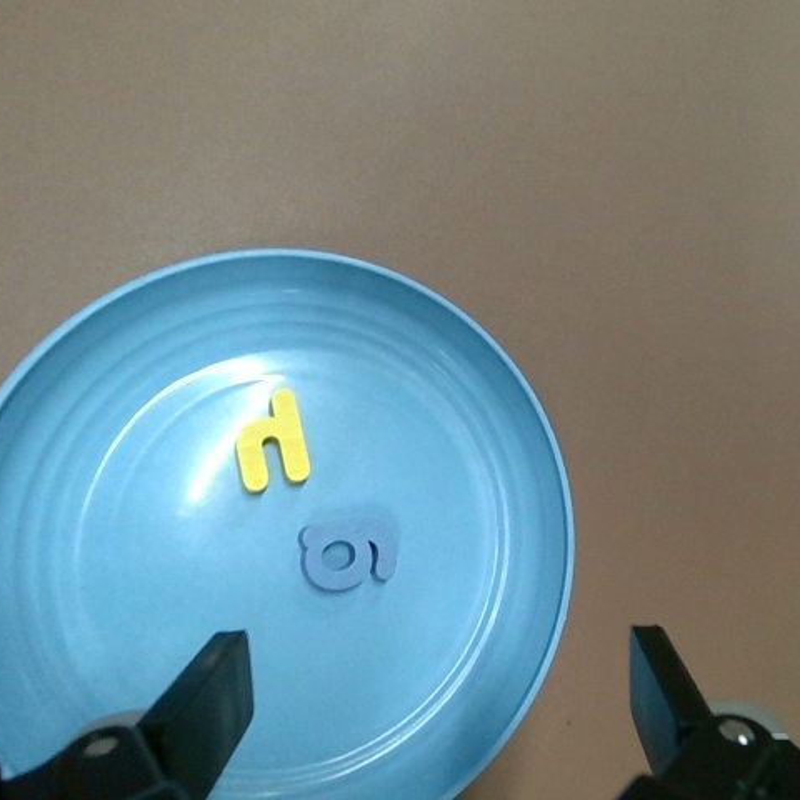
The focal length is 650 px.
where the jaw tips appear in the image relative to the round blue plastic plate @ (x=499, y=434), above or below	Below
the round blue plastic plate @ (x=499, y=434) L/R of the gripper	Right
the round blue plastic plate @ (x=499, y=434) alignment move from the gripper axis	1.7 cm to the right / 3.6 cm up
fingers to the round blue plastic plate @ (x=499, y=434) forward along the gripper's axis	9.9 cm
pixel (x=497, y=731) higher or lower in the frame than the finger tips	Lower
